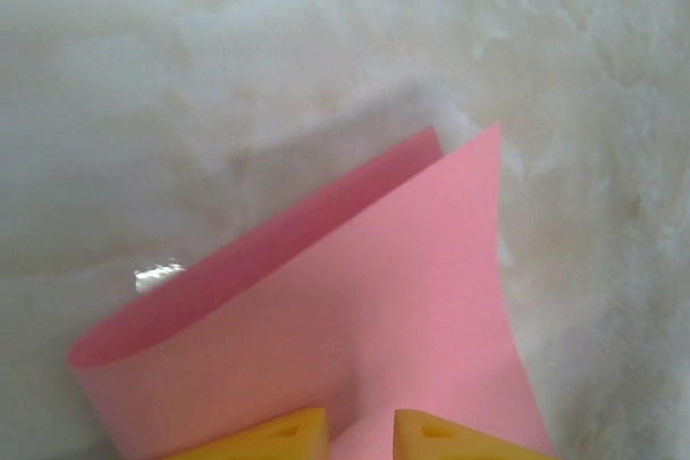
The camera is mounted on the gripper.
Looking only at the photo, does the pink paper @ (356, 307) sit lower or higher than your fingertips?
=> In the photo, the pink paper @ (356, 307) appears higher than the fingertips.
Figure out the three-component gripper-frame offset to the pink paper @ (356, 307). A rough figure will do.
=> 0 cm to the left, 2 cm up and 1 cm forward, relative to the hand.
